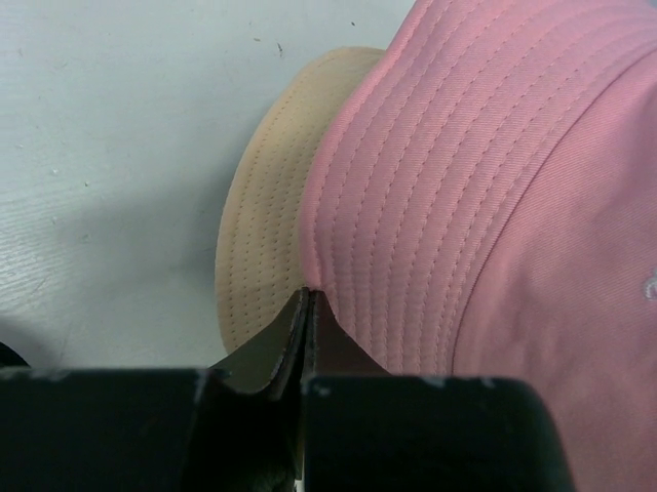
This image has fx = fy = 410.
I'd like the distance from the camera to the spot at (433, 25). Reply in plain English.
Around 14.3 cm.
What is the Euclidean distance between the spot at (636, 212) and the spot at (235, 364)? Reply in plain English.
Roughly 14.3 cm in a straight line.
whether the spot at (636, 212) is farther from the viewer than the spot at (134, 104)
No.
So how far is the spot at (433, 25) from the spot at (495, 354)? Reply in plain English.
Approximately 12.1 cm.
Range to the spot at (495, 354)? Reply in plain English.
Approximately 14.7 cm.
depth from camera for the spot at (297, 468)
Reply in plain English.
About 7.1 cm.
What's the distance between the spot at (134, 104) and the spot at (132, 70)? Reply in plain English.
2.0 cm
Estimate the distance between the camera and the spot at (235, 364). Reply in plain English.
It's roughly 8.0 cm from the lens.
